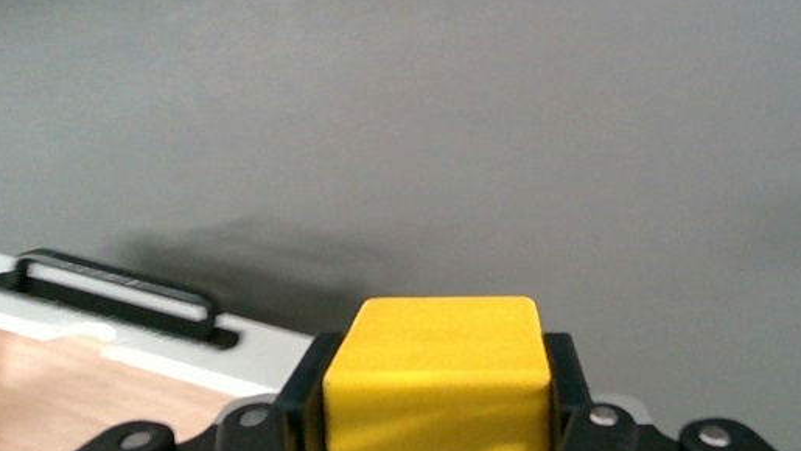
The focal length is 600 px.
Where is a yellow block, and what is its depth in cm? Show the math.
Position in the image: (437, 381)
Opposite edges: (327, 413), (549, 413)
Size in pixels = 549 - 327 = 222 px
Actual size ≈ 4.8 cm
Distance from the camera = focal length * actual size / size in pixels = 600 * 4.8 / 222 = 13.0 cm
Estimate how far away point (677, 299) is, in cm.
54.3
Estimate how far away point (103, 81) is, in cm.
57.3
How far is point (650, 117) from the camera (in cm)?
51.2
